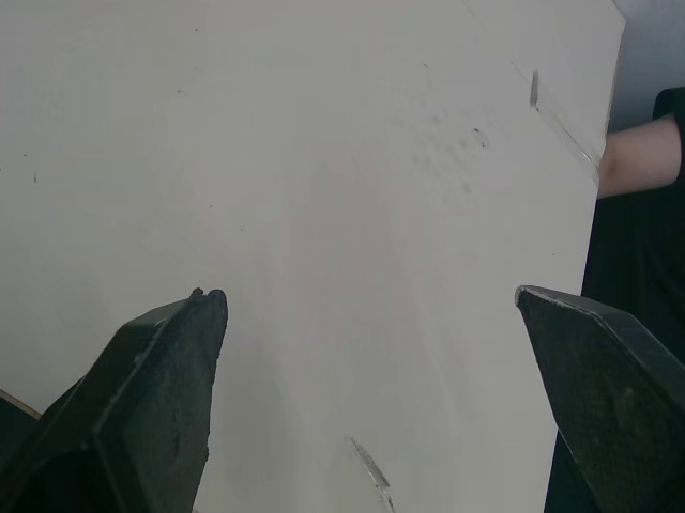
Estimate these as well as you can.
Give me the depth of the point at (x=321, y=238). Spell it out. nineteen centimetres
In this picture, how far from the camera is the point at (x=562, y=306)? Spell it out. eight centimetres
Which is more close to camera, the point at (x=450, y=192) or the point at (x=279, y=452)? the point at (x=279, y=452)
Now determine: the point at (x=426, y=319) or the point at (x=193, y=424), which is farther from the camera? the point at (x=426, y=319)
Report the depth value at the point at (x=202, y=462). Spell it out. eight centimetres
